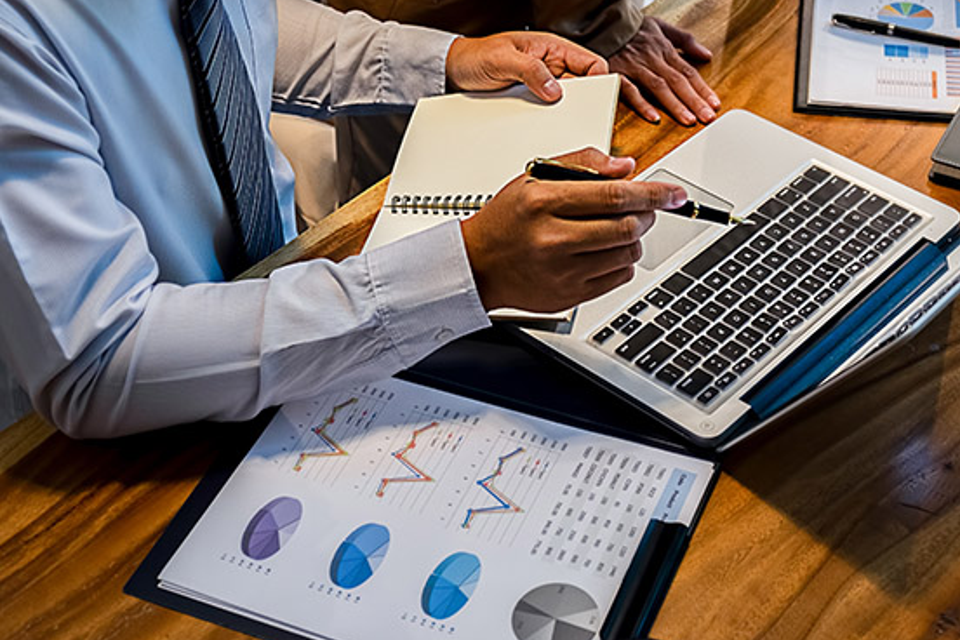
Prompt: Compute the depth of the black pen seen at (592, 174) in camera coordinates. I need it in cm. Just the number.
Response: 111.4

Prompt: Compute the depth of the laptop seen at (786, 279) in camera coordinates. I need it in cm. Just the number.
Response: 115.2

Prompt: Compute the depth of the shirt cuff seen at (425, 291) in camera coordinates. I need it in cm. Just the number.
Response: 109.5

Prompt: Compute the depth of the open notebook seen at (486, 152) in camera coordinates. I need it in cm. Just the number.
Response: 128.1

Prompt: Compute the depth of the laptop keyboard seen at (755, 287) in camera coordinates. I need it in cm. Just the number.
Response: 114.5

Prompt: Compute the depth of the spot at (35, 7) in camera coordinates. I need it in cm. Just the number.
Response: 104.6

